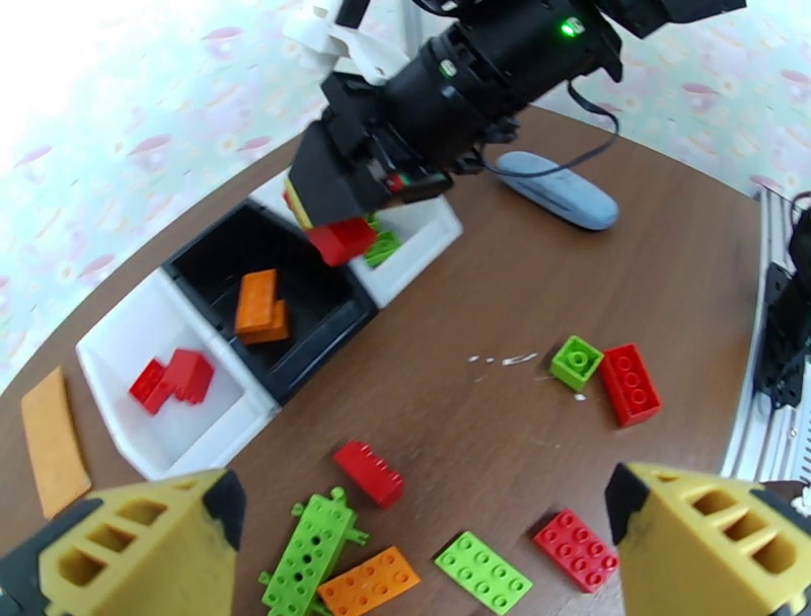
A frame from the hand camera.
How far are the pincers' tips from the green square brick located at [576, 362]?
About 27.8 centimetres from the green square brick located at [576, 362].
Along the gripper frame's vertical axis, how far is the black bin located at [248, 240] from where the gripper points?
The gripper's vertical error to the black bin located at [248, 240], expressed in its own frame, is 6.0 centimetres down.
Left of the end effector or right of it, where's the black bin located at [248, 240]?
Left, as far as I can tell.
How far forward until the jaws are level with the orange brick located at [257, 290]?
27.9 centimetres from the fingertips.
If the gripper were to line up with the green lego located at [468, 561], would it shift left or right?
Should be right.
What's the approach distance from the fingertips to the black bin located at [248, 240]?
The black bin located at [248, 240]: 34.4 centimetres.
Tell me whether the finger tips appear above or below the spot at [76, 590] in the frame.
In the frame, the finger tips are above the spot at [76, 590].
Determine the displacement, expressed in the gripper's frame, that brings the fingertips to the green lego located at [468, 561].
The fingertips will meet the green lego located at [468, 561] after a gripper-frame move of 3.4 centimetres to the right, 18.7 centimetres down and 7.4 centimetres forward.
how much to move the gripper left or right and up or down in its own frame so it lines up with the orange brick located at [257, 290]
To line the gripper up with the orange brick located at [257, 290] in its own frame, it should move 14.6 centimetres to the left and 8.5 centimetres down.
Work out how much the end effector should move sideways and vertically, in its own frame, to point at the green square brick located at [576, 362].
To center the green square brick located at [576, 362] on the tool axis, the gripper moves 13.3 centimetres to the right and 12.0 centimetres down.
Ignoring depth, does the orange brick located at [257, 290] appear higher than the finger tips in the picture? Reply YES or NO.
YES.
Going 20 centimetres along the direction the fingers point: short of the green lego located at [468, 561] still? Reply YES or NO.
NO.
